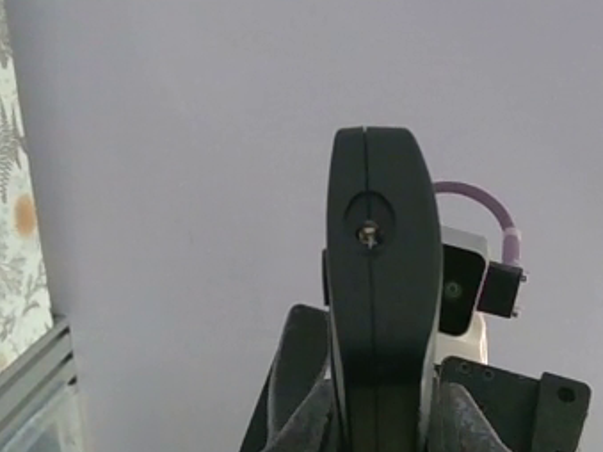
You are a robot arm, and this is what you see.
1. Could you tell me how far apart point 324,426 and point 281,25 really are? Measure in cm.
I'd say 67.5 cm.
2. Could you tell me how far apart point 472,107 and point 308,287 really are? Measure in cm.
I'd say 25.1 cm.
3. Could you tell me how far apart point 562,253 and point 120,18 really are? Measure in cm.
I'd say 48.8 cm.
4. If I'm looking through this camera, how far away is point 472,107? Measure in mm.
It's about 737 mm away.
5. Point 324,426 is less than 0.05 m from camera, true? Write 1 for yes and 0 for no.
0
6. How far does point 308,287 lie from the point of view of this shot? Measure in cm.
Estimated at 81.5 cm.
